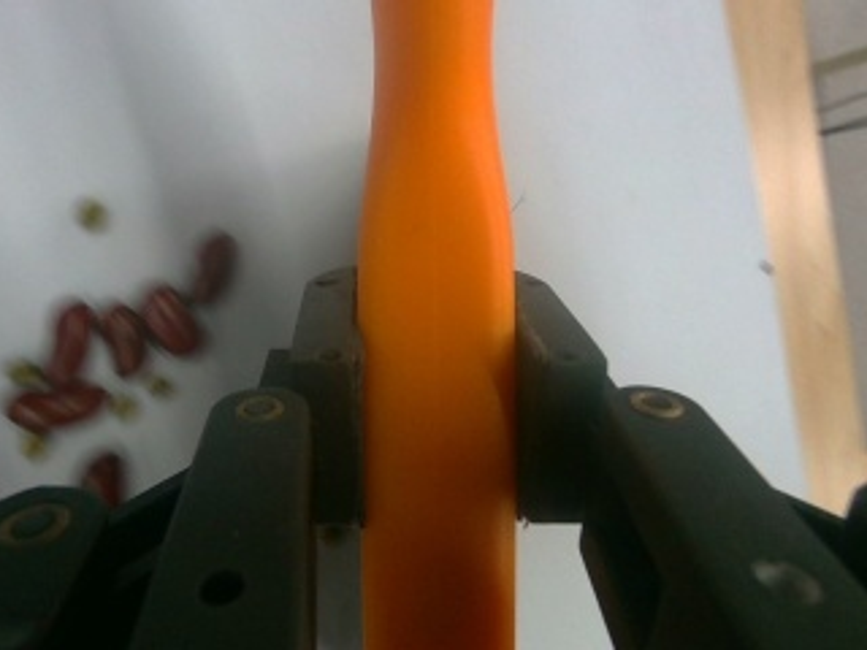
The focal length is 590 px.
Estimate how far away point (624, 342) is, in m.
0.19
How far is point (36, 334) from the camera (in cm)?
10.9
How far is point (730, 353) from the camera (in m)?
0.23
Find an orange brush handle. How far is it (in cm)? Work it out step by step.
Location: (437, 266)
Endpoints: (361, 325), (513, 325)
Apparent span = 513 - 361 = 152 px
Actual span ≈ 1.9 cm
Depth = focal length × actual span / apparent span = 590 × 1.9 / 152 = 7.4 cm
